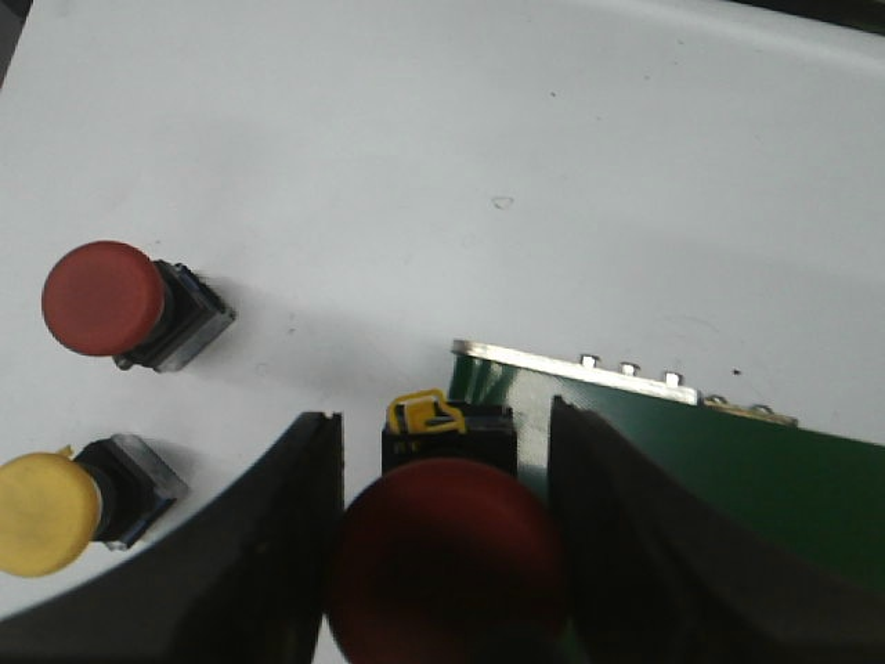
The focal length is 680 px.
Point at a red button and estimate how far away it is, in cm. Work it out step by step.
Position in the image: (103, 291)
Edge pixels: (42, 298), (163, 298)
Apparent span = 163 - 42 = 121 px
Physical span ≈ 3.8 cm
Depth = focal length * physical span / apparent span = 680 * 3.8 / 121 = 21.4 cm
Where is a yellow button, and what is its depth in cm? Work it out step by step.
Position in the image: (50, 504)
Edge pixels: (50, 454), (50, 572)
Apparent span = 572 - 454 = 118 px
Physical span ≈ 3.6 cm
Depth = focal length * physical span / apparent span = 680 * 3.6 / 118 = 20.7 cm
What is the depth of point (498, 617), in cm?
10.3
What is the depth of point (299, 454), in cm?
10.4
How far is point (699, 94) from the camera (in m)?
0.31
